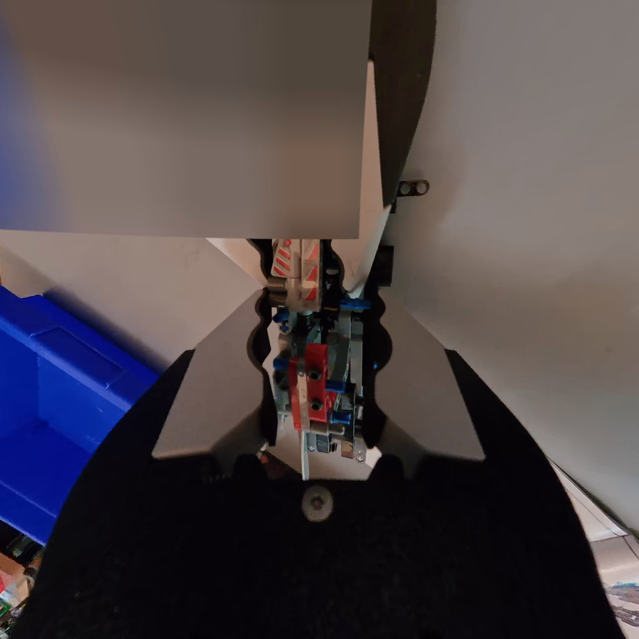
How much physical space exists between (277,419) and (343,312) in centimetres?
7.3

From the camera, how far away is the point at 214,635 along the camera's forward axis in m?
0.037

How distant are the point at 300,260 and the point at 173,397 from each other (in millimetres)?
70

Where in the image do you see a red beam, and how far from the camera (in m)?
(318, 380), 0.113 m

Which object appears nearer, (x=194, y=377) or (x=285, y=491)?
(x=285, y=491)

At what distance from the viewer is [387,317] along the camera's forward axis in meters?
0.110

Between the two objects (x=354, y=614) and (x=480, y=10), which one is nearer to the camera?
(x=354, y=614)

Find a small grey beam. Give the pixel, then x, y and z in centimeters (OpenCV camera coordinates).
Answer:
(413, 188), at (5.2, -7.3, 14.9)

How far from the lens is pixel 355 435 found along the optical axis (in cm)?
15.9

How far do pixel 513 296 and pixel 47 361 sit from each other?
0.489 m

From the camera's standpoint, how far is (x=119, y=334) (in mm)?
277

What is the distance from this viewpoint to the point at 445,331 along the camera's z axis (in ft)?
0.605

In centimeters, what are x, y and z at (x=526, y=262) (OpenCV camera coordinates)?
(11.8, -3.3, 15.3)

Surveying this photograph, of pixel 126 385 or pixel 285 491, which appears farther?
pixel 126 385

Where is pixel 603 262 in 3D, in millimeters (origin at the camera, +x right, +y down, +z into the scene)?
(153, -30, 144)

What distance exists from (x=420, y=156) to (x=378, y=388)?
13.2 centimetres

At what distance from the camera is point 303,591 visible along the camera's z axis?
4.0 centimetres

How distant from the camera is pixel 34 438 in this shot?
1.295ft

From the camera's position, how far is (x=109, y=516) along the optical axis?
0.052 meters
